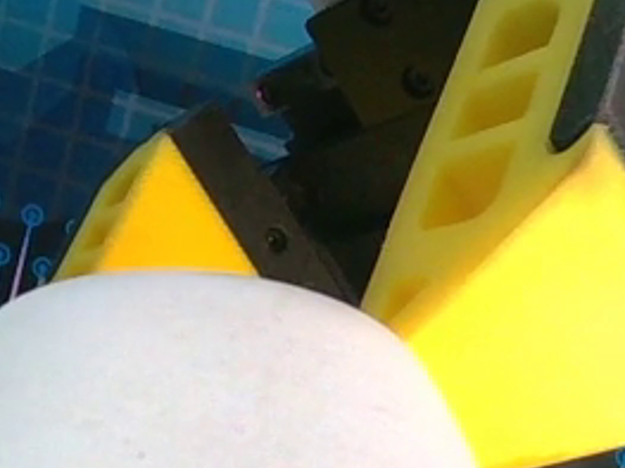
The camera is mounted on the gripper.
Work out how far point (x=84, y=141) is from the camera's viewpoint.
It's 68 cm away.
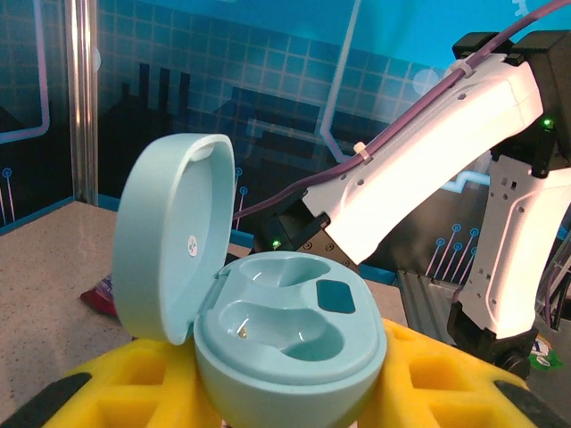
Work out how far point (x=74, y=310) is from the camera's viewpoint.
It's 47 cm away.
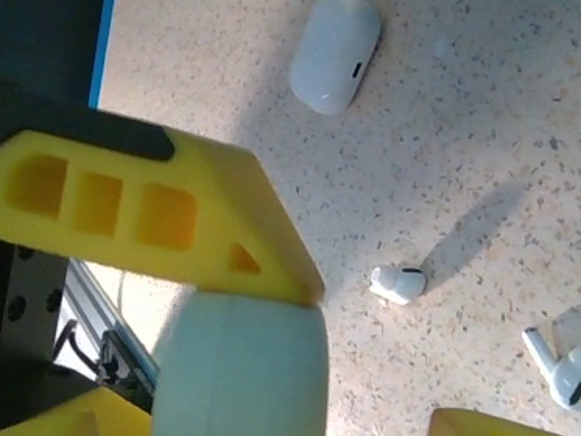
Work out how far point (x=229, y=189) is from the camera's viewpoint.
It's 10 cm away.
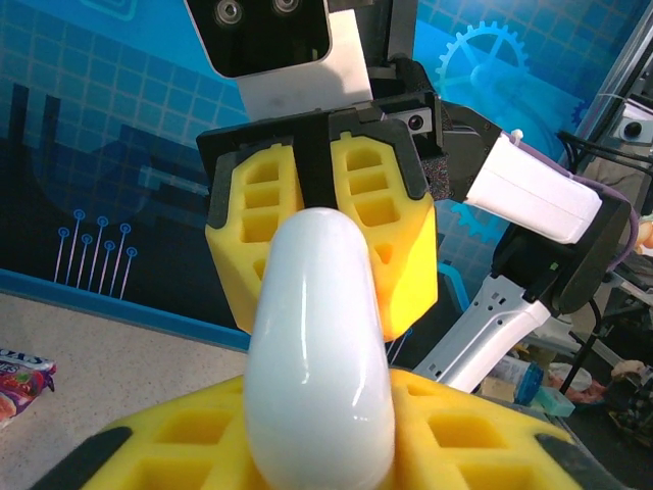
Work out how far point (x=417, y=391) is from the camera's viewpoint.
It's 8 cm away.
